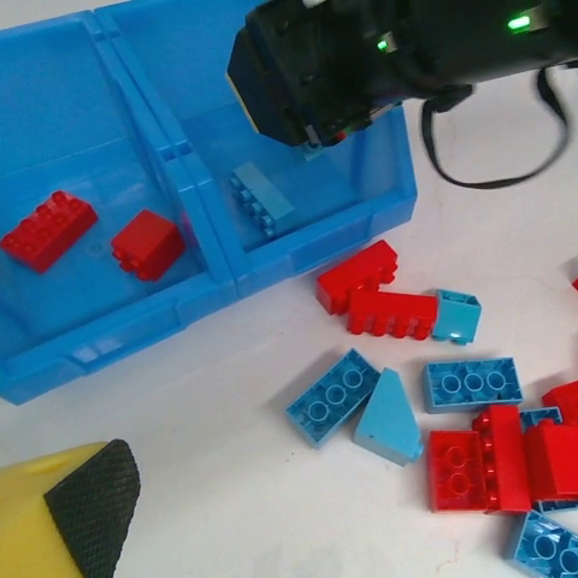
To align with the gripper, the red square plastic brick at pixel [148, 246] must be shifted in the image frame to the right.
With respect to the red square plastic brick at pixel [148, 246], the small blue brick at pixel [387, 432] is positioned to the right in the frame.
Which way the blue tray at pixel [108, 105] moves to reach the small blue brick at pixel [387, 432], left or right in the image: right.
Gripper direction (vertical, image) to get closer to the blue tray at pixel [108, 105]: up.
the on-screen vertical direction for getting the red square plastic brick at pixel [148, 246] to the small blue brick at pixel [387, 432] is down
